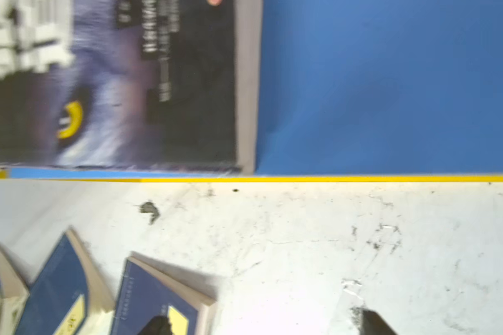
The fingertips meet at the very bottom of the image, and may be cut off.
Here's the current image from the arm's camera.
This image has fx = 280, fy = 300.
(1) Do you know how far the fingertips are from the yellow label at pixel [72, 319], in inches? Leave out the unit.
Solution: 14.9
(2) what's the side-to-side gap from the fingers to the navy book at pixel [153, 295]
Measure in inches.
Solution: 4.7 to the left
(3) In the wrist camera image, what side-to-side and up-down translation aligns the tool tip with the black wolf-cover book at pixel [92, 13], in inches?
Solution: 3.2 to the left, then 3.5 up
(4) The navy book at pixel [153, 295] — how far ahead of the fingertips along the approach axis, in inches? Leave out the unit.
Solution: 6.4
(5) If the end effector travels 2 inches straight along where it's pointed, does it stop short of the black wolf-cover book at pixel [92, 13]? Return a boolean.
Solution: true
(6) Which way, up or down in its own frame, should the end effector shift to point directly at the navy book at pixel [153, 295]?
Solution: down
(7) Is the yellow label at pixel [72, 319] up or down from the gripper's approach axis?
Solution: down
